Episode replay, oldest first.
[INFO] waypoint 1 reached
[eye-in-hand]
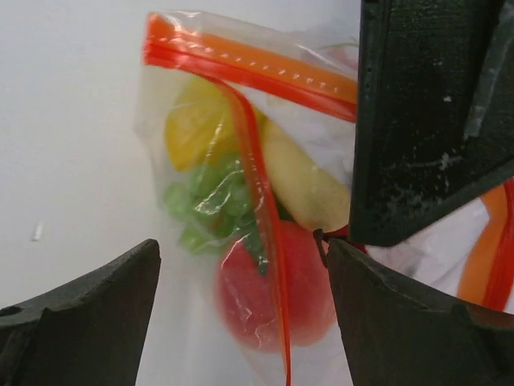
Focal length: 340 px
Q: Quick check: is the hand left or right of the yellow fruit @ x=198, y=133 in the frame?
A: right
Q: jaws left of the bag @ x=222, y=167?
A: No.
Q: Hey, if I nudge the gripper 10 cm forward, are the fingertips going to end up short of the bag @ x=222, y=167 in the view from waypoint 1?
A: No.
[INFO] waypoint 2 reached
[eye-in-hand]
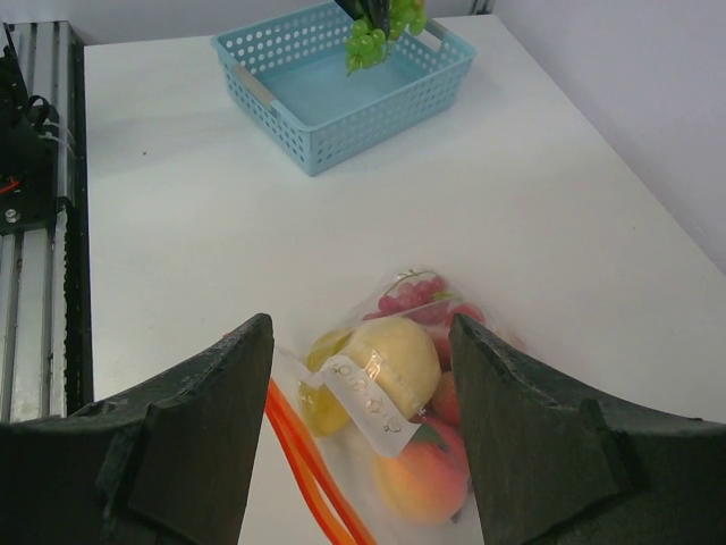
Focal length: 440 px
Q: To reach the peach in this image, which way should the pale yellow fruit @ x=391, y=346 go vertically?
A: down
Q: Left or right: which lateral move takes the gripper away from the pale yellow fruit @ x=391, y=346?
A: left
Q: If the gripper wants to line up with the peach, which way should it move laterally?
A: right
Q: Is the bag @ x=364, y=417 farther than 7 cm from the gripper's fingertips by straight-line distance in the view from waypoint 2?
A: Yes.
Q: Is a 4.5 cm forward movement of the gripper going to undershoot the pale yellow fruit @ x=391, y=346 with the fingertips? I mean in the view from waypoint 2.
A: Yes.
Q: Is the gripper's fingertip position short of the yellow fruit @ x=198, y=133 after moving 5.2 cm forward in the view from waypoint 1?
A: Yes.
